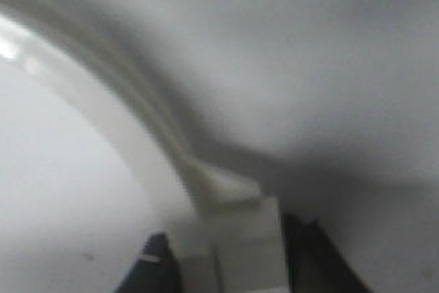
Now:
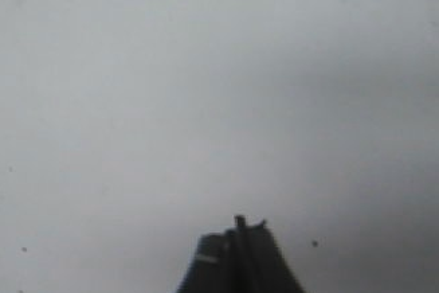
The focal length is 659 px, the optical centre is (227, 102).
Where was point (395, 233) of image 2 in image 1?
out of view
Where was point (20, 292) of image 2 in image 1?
out of view
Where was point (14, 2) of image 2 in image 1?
out of view
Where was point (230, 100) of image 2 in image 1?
out of view
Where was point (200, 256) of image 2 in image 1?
on the gripper
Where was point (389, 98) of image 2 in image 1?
out of view
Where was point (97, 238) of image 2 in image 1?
out of view
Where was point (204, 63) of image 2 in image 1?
out of view
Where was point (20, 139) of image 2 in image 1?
out of view
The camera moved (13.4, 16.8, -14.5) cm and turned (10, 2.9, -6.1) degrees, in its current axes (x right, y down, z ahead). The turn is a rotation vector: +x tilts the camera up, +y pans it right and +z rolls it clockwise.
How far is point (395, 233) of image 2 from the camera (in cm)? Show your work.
Same point in image 1: out of view, so can't triangulate
Estimated depth ≈ 26.4 cm
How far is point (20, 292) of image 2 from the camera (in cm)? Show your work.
Same point in image 1: out of view, so can't triangulate
Estimated depth ≈ 27.2 cm
